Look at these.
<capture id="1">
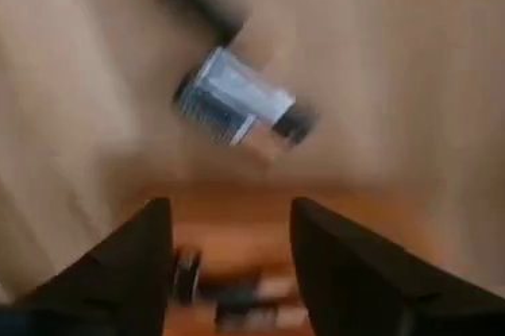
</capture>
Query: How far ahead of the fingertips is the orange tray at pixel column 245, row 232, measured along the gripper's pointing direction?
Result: roughly 2.9 in
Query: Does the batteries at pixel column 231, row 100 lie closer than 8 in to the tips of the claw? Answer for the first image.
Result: yes
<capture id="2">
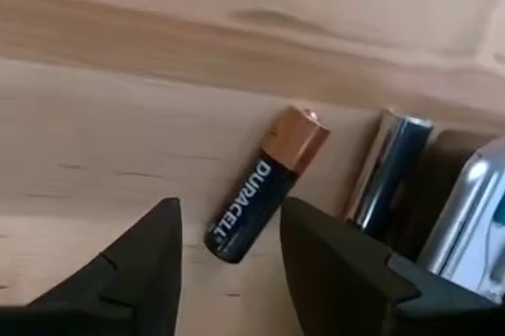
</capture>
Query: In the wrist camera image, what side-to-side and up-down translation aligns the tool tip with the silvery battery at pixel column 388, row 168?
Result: right by 1.9 in / up by 0.0 in
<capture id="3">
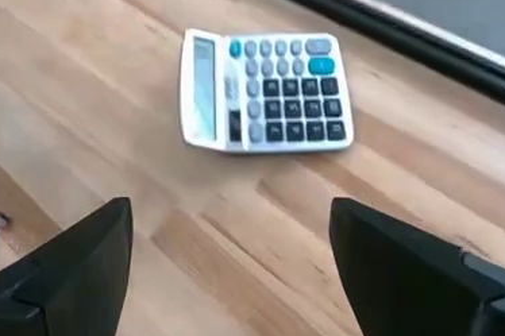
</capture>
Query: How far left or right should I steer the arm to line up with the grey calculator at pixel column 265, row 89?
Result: right by 1.9 in
